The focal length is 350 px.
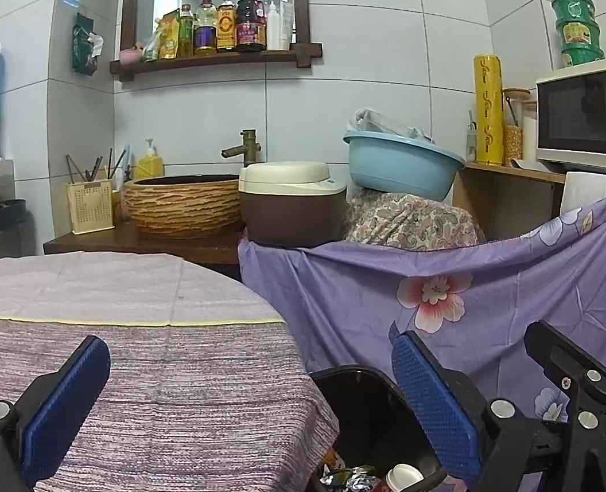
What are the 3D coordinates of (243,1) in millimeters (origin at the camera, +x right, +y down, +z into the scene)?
(-168, -813, 954)

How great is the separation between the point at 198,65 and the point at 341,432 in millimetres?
1188

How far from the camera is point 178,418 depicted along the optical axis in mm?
269

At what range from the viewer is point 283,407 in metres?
0.30

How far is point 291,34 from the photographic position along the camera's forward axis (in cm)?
104.7

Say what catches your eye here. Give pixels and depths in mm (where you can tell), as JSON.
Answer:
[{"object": "white microwave", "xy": [594, 113]}, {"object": "striped purple cloth", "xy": [134, 395], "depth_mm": 287}, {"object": "blue plastic basin", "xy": [401, 164], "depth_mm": 825}, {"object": "woven basket sink", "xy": [184, 205], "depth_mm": 805}]

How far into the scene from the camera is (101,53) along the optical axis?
98.6cm

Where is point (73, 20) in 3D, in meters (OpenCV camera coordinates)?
(-0.704, -0.731, 0.774)

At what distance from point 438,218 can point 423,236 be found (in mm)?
57

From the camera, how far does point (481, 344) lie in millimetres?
581

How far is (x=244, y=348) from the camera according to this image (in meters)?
0.40

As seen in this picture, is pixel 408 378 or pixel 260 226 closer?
pixel 408 378

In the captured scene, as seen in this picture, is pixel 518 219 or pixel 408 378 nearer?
pixel 408 378

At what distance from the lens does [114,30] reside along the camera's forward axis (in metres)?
1.03

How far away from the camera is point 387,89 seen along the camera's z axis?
113.8 cm

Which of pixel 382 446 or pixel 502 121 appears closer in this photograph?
pixel 382 446

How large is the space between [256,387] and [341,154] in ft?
3.27

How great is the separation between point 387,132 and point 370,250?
0.36 m
